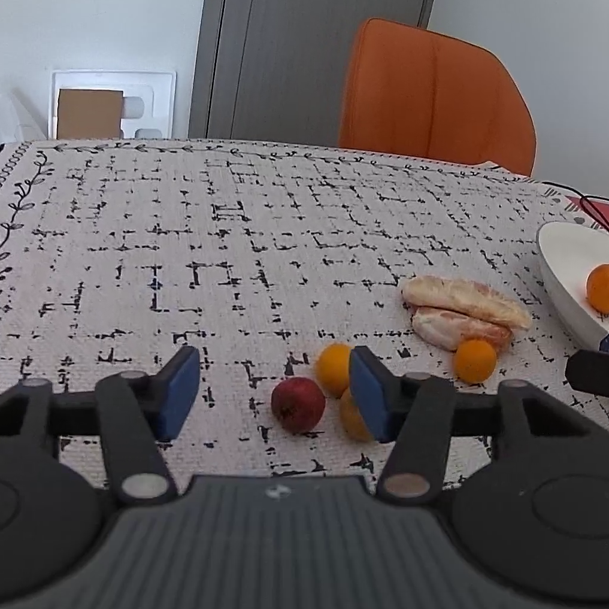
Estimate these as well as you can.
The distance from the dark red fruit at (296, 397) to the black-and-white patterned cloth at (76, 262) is 16 cm.
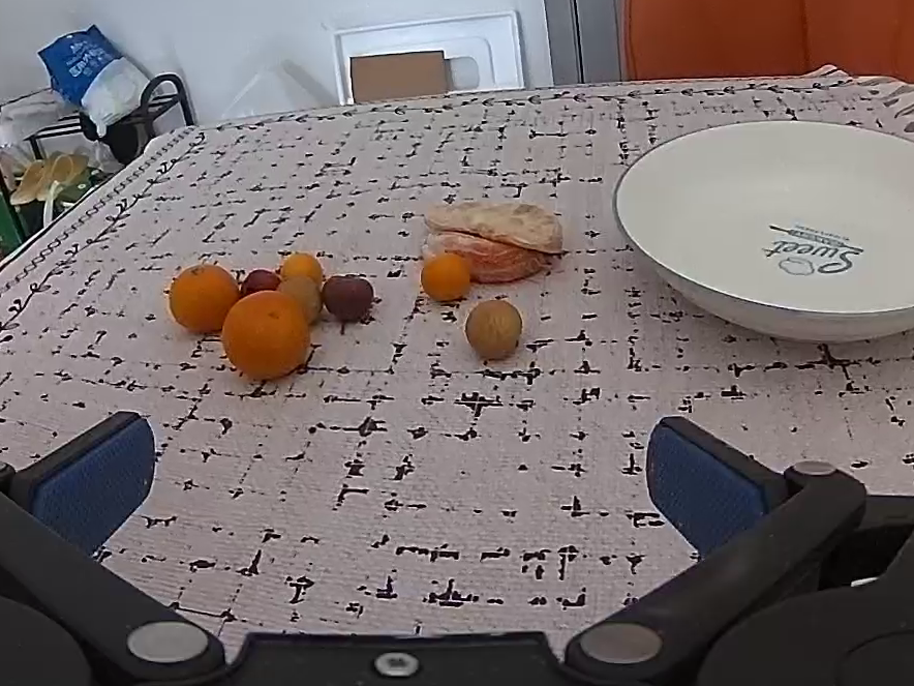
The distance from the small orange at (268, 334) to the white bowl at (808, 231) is 29 cm.
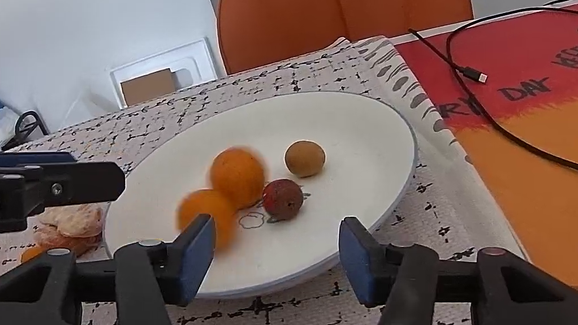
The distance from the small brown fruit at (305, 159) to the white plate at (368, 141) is 4 cm.
